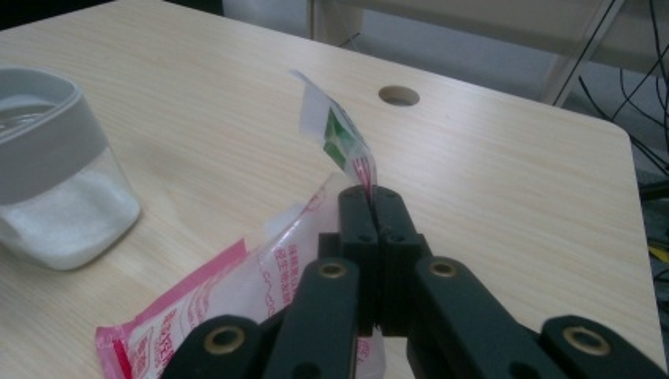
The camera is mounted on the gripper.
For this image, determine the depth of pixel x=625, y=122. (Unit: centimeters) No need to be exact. 173 centimeters
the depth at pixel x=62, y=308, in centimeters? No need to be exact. 21 centimeters
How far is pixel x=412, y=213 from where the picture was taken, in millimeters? 284 millimeters
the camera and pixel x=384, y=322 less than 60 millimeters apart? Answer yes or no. No
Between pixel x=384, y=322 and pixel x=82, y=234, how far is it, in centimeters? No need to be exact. 22 centimeters
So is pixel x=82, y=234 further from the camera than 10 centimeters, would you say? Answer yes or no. Yes
